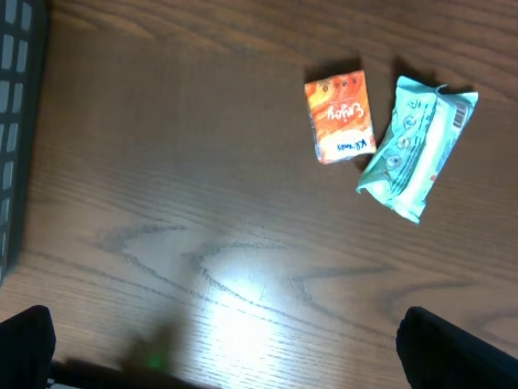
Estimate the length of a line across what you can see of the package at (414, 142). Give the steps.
Actual size ≈ 5.8 cm
Endpoints: (387, 129), (446, 158)
Size in the image = √((446 - 387)² + (158 - 129)²) = 66 px
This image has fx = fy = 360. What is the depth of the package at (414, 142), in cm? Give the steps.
Distance from the camera = focal length · actual size / size in the image = 360 · 5.8 / 66 = 31.6 cm
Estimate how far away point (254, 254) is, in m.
0.383
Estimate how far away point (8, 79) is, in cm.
30.2
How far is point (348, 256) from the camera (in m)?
0.374
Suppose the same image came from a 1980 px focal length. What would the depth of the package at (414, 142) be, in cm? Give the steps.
Distance from the camera = focal length · actual size / size in the image = 1980 · 5.8 / 66 = 174.0 cm
